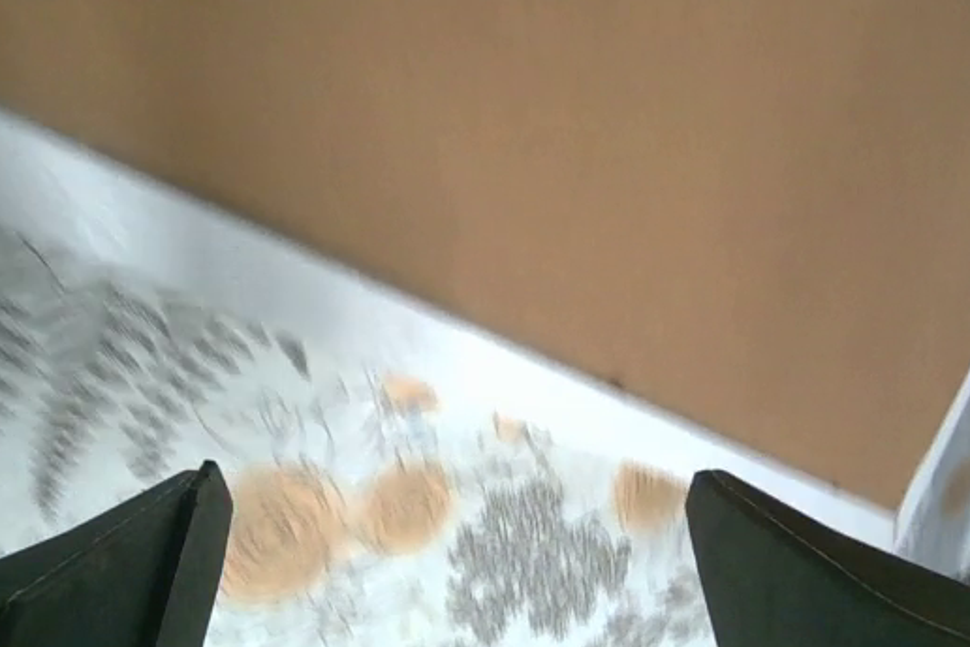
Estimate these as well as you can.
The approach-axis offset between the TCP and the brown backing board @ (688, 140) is 112 mm.
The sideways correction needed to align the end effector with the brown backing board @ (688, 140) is 63 mm to the right.
